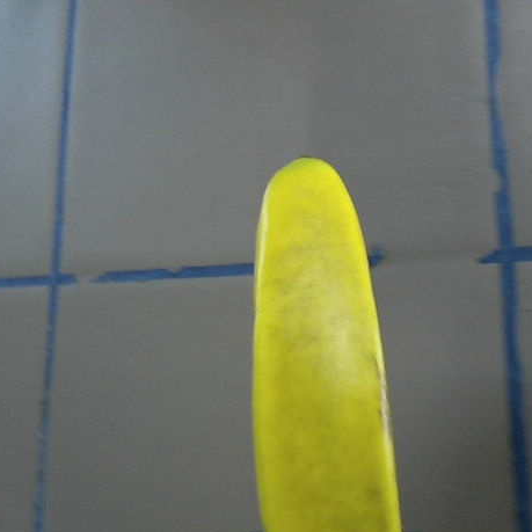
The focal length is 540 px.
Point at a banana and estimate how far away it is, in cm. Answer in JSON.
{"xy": [326, 480], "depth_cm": 12.1}
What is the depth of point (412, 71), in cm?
41.0
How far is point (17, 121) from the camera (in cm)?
55.9
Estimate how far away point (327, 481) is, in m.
0.120
